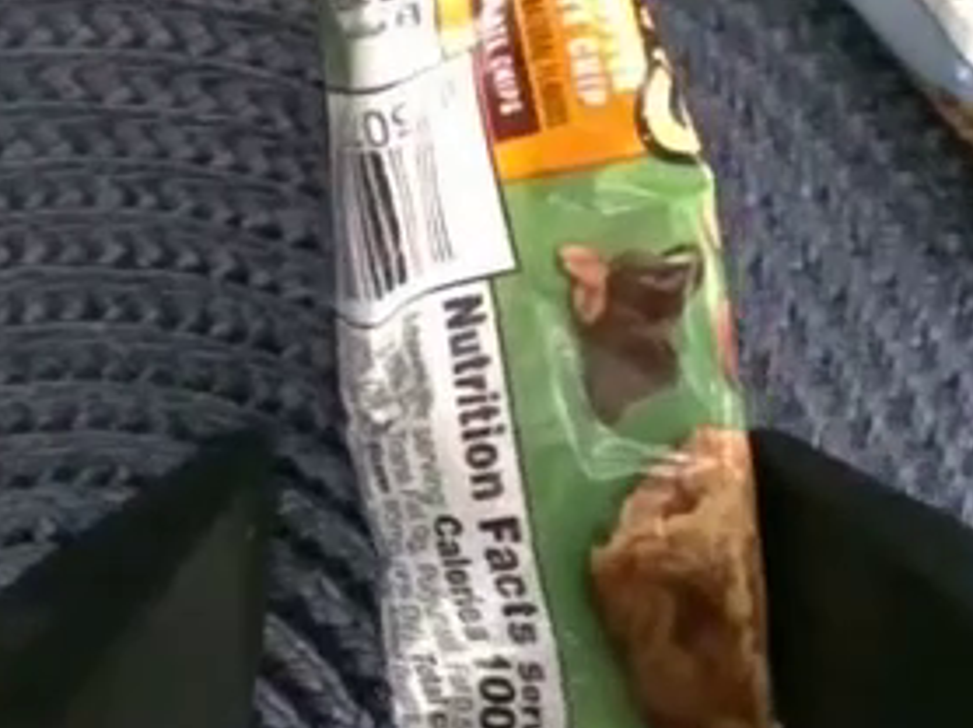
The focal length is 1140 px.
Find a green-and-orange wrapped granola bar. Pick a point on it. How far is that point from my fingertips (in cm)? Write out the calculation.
Where the fingertips would meet: pixel (498, 474), depth ≈ 10.9 cm
Green-and-orange wrapped granola bar: pixel (533, 313), depth ≈ 7.9 cm
Ahead = object depth - fingertip depth = 7.9 - 10.9 = -3.0 cm
Right of the fingertips ≈ 0.0 cm
Down from the fingertips ≈ -1.6 cm
Distance = sqrt(ahead^2 + right^2 + down^2) = sqrt((-3.0)^2 + 0.0^2 + (-1.6)^2) = 3.4 cm
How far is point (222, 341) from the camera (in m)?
0.109
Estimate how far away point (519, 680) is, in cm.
8.1
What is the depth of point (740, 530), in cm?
8.0
